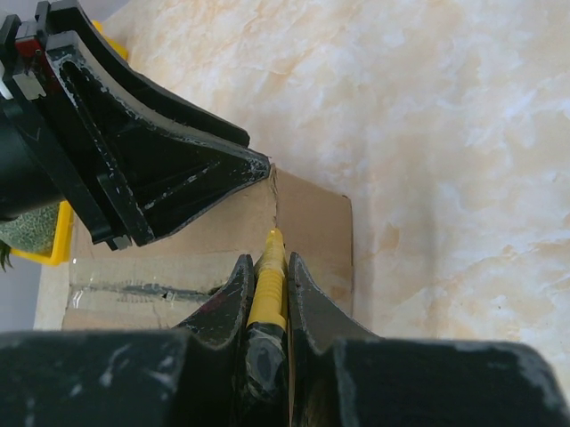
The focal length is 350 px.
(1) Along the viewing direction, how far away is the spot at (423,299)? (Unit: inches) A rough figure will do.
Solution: 10
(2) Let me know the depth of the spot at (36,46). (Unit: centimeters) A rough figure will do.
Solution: 13
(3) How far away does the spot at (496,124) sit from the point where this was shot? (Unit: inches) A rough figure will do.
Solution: 9
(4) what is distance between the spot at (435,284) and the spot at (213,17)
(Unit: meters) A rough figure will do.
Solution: 0.42
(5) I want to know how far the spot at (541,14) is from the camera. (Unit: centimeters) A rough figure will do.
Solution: 23
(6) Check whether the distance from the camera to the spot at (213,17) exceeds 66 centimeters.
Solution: Nope.
